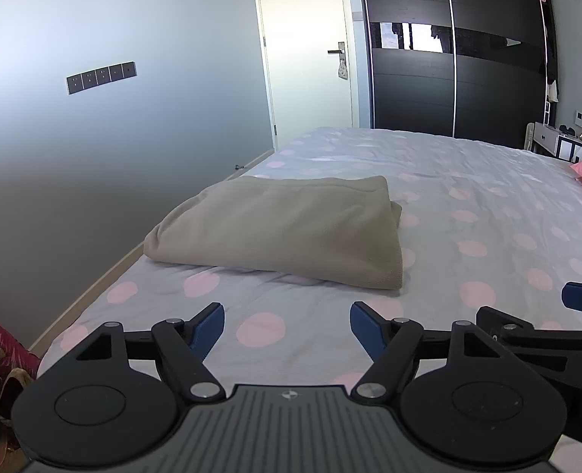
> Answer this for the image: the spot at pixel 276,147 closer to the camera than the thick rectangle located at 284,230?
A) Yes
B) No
B
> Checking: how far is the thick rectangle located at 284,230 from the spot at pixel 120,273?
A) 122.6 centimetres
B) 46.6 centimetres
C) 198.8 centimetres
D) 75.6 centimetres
A
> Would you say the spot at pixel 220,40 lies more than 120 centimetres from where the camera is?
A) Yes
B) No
A
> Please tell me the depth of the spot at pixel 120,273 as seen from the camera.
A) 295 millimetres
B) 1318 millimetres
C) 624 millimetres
B
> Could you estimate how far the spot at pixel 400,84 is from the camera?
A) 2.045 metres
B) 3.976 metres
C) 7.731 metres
A
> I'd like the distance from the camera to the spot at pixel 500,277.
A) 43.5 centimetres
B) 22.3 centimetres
A
